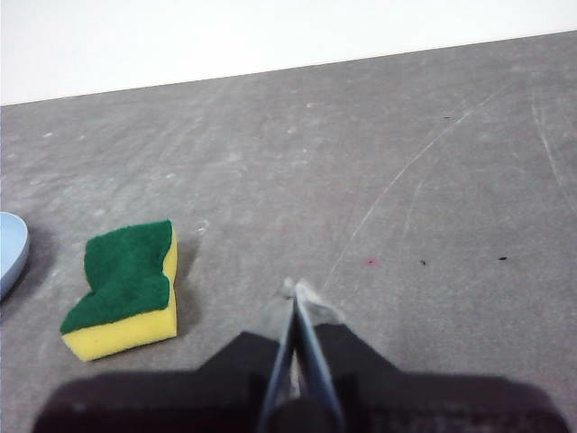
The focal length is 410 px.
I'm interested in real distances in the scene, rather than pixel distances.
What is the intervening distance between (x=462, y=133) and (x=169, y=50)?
573 millimetres

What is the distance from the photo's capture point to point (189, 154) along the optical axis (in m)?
0.514

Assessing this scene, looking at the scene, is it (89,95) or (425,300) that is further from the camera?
(89,95)

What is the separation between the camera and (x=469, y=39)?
70.3 centimetres

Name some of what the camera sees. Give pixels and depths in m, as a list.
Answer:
- sponge [124,287]: 0.274 m

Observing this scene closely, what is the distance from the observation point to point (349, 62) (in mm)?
729

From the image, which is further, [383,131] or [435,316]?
[383,131]

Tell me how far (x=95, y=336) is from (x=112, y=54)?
0.692 meters

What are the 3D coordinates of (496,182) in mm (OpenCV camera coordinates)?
(177, -29, 361)

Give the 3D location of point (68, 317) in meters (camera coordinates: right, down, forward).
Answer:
(-0.143, 0.064, 0.258)

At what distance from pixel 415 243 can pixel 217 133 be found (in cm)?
34.3

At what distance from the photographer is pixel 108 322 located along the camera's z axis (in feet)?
0.842

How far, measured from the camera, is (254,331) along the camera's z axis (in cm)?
9.5

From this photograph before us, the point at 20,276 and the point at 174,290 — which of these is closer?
the point at 174,290

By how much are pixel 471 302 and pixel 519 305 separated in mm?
27

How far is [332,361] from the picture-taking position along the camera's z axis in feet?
0.273

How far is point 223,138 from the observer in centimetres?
54.1

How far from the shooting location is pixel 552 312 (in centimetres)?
24.6
